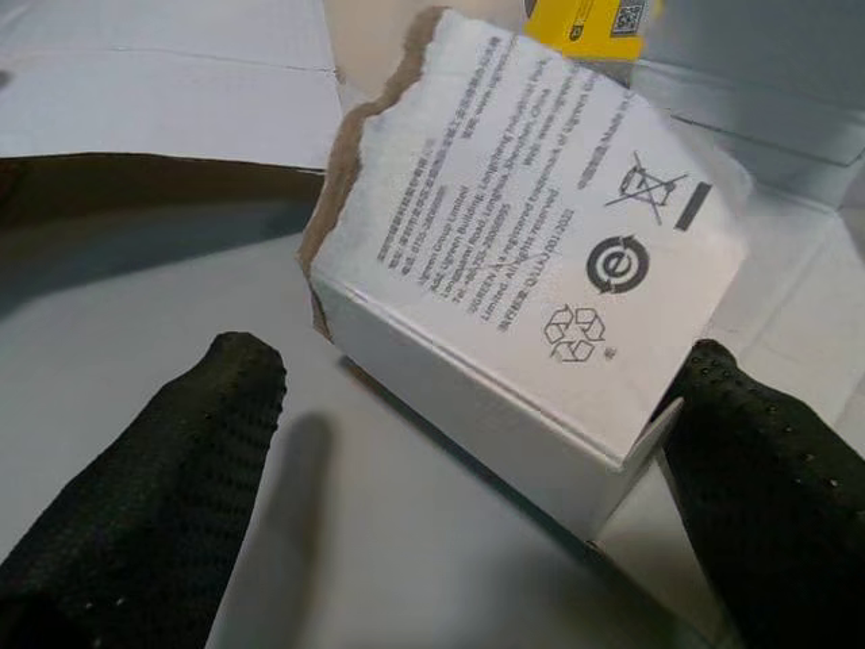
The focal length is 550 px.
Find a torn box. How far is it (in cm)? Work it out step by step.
Location: (527, 258)
Edge pixels: (336, 141), (683, 363)
Size in pixels = √((683 - 336)² + (363 - 141)²) = 412 px
Actual size ≈ 6.1 cm
Depth = focal length × actual size / size in pixels = 550 × 6.1 / 412 = 8.1 cm
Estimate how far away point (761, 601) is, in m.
0.070
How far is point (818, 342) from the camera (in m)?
0.109
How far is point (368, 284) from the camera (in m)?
0.086
